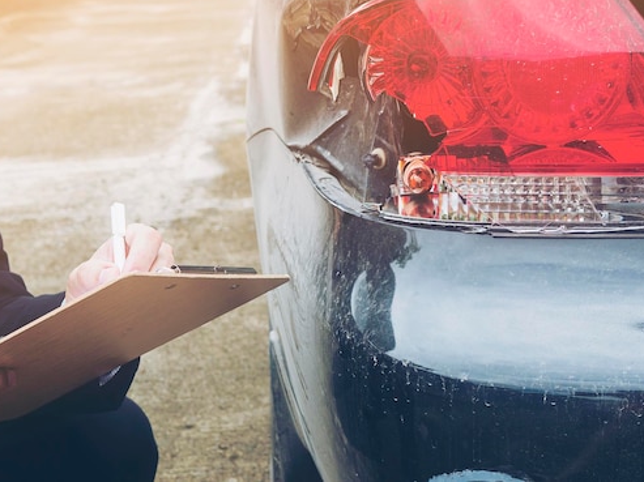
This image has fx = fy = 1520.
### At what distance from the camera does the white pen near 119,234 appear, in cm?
Roughly 181.2 cm from the viewpoint.

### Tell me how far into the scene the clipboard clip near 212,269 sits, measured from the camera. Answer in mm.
The depth is 1709 mm.

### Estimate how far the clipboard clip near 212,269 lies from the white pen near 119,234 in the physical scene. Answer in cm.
Around 16.5 cm, point to point.

